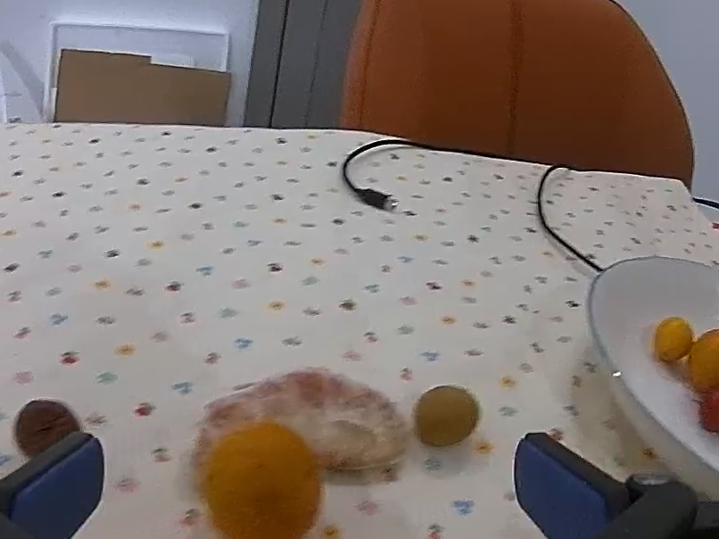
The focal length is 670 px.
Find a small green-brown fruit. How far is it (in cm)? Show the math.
Position in the image: (444, 415)
Endpoints: (414, 417), (479, 417)
Apparent size = 479 - 414 = 65 px
Real size ≈ 2.7 cm
Depth = focal length × real size / apparent size = 670 × 2.7 / 65 = 27.8 cm
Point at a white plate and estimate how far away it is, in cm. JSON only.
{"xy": [631, 311], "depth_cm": 33.2}
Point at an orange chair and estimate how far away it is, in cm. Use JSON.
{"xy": [512, 62], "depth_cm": 66.8}
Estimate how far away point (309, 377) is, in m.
0.257
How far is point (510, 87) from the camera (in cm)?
67.4
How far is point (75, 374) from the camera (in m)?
0.266
